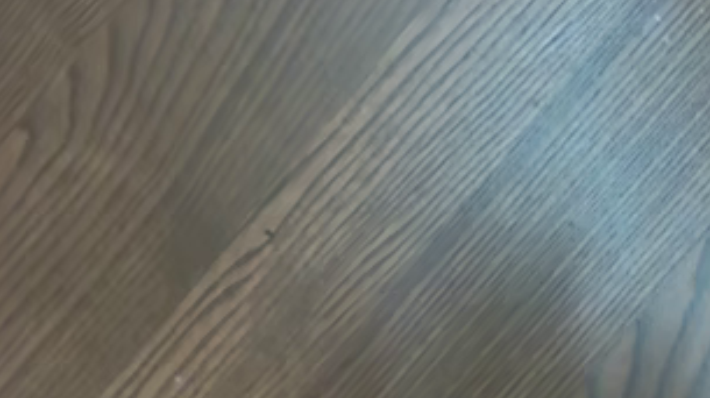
In the actual world, the spot at pixel (450, 110) is how far from the spot at pixel (115, 136)? Measure in centimeters. Leave out the unit.
16.3

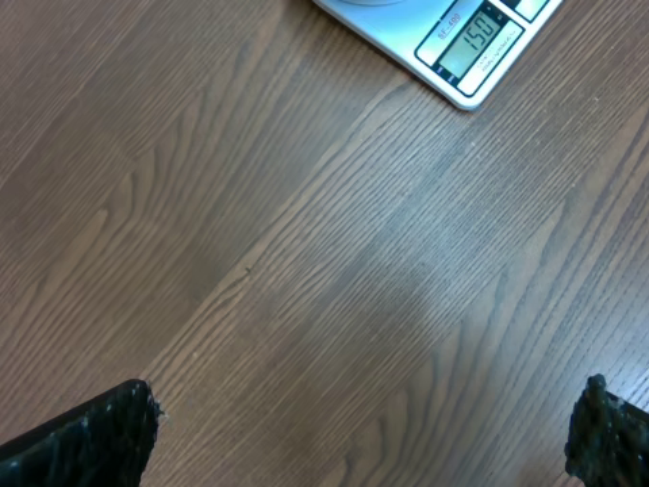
In the actual world, the spot at pixel (200, 233) is how far from the spot at pixel (139, 217)? Measure in centimeters. Leave out the unit.
5.6

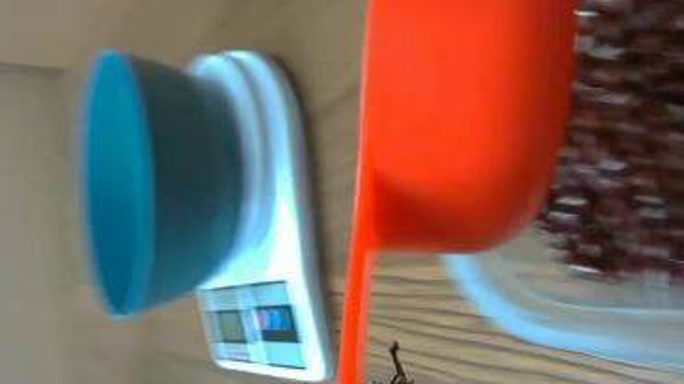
In the actual world, the spot at pixel (218, 233) is how far from the spot at pixel (64, 153)? Measure in centimeters. Leave out the unit.
83.0

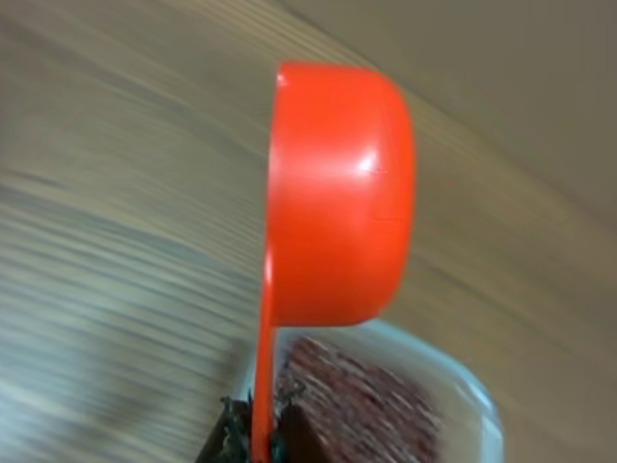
In the actual world, the spot at pixel (243, 35) is how far from the spot at pixel (139, 115)? Measure in centimeters. Leave out the unit.
12.8

